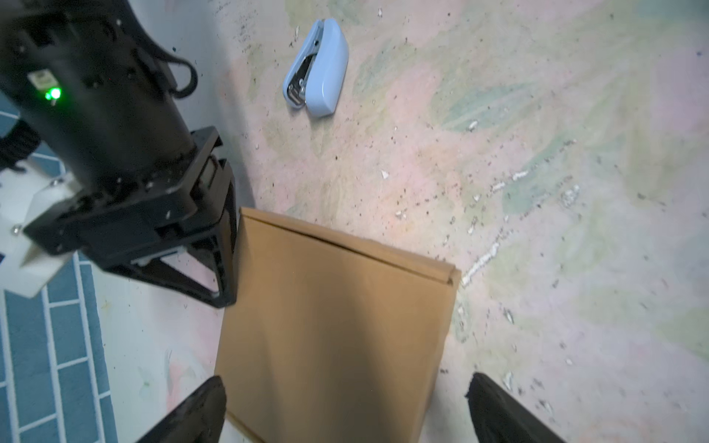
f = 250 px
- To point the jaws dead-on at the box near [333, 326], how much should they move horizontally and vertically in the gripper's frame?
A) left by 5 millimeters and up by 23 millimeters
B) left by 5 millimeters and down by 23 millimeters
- B
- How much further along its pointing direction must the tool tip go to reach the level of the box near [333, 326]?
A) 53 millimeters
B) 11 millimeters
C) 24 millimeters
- A
